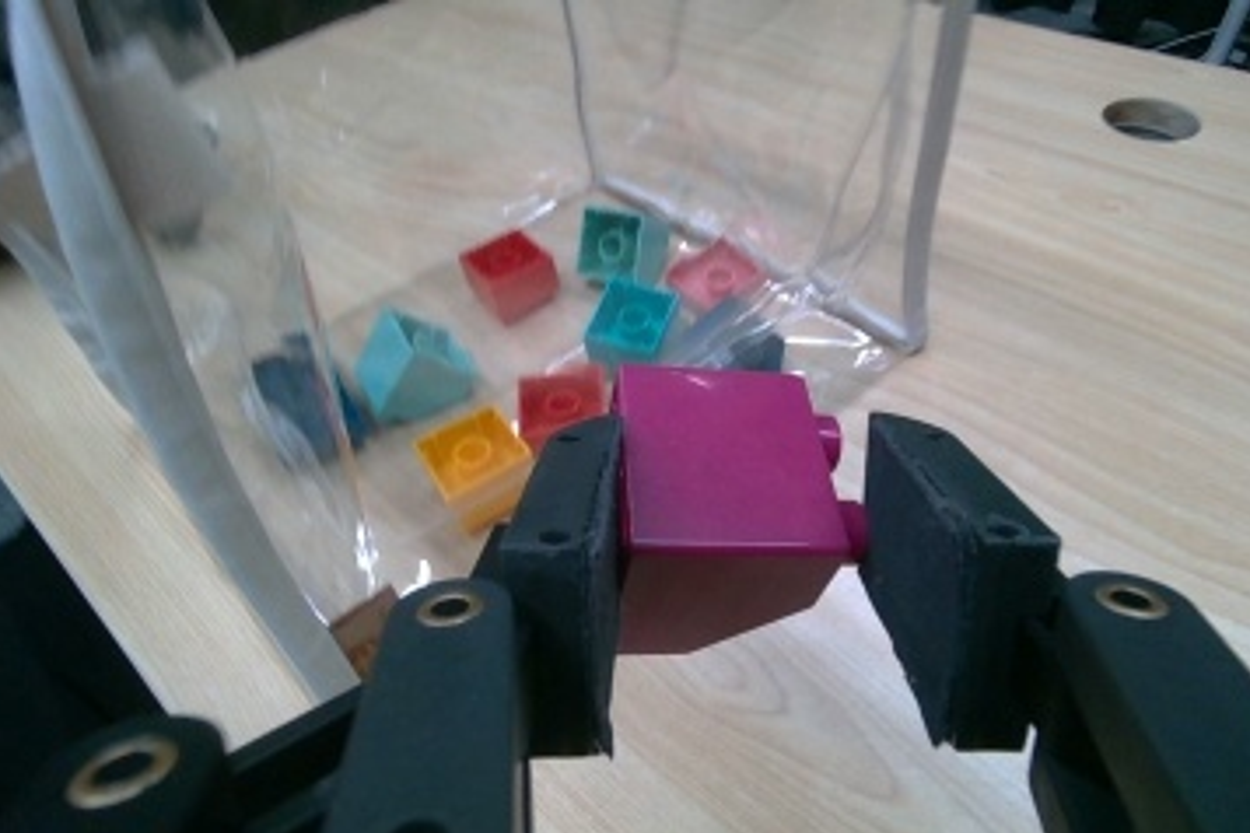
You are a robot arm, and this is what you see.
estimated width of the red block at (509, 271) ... 35 mm.
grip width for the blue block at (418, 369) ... 42 mm.
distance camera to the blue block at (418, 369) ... 289 mm.
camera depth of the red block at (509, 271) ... 330 mm.
